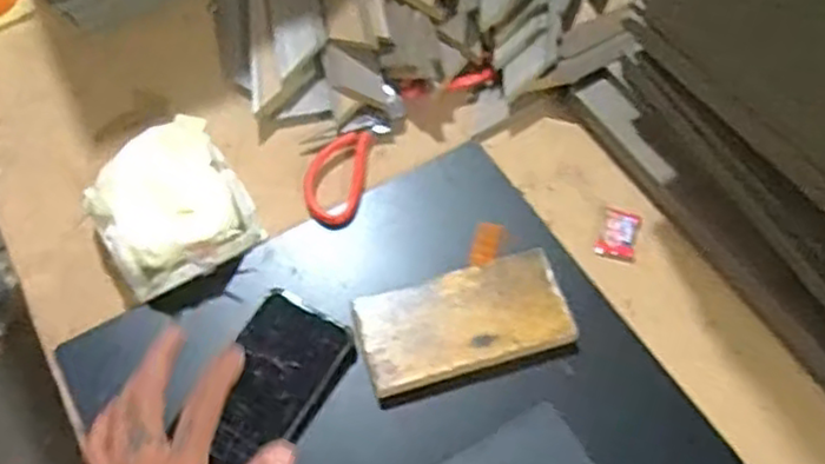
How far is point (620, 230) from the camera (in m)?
0.645
